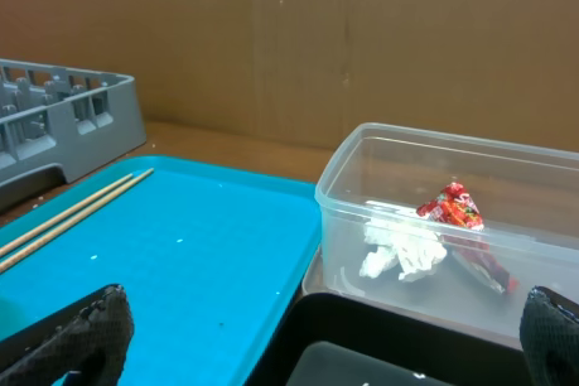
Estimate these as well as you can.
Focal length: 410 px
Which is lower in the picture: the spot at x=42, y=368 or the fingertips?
In the picture, the spot at x=42, y=368 appears lower than the fingertips.
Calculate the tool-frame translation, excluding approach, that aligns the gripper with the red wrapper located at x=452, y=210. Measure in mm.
It's 129 mm right and 152 mm down in the gripper's frame.
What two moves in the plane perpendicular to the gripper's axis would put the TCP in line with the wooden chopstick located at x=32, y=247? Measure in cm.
Go 28.1 cm left and 16.8 cm down.
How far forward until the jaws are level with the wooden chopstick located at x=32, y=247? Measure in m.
Approx. 0.242 m.
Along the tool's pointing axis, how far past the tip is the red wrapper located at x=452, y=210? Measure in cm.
About 28.9 cm.
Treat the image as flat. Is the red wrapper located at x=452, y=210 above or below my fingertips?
The red wrapper located at x=452, y=210 appears above the fingertips in the image.
